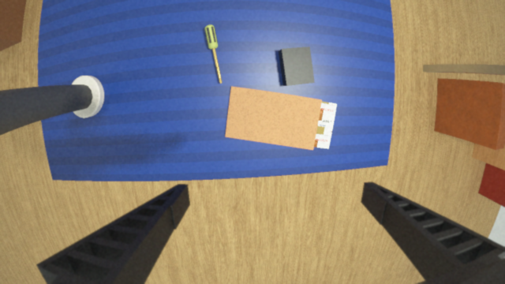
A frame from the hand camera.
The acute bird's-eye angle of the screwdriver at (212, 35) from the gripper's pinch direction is 79°.
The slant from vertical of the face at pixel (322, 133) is 90°.
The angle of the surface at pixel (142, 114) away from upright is 90°.
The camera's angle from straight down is 15°.
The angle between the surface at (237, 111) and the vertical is 78°.
